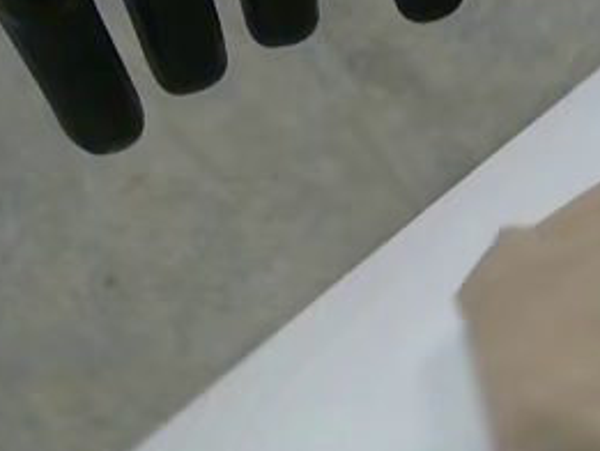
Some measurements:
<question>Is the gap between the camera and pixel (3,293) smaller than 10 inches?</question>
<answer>no</answer>
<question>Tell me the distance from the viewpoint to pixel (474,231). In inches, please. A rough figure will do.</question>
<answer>approximately 22 inches</answer>
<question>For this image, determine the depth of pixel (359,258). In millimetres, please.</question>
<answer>approximately 665 millimetres</answer>
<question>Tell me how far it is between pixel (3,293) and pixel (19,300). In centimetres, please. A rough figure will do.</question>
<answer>approximately 1 centimetre</answer>
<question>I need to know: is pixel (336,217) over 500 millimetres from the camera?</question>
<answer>yes</answer>
